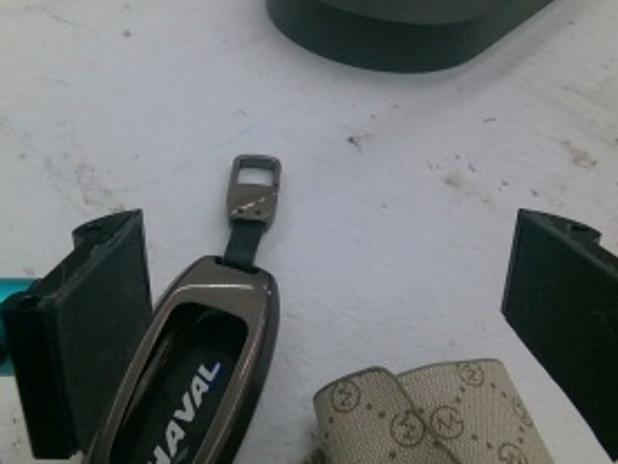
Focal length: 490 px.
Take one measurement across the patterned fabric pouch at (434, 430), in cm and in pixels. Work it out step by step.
True span ~ 5.9 cm
Opposite edges: (321, 430), (536, 430)
Span in pixels = 536 - 321 = 215 px
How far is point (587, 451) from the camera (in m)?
0.152
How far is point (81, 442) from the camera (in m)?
0.074
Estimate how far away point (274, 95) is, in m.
0.258
